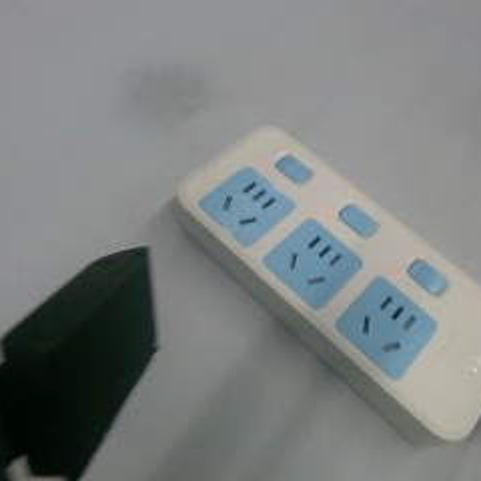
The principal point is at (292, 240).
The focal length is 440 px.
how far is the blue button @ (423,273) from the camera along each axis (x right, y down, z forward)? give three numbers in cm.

(6.1, 1.5, 20.3)

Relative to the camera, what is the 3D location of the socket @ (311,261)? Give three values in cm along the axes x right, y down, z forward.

(0.9, 0.9, 19.9)

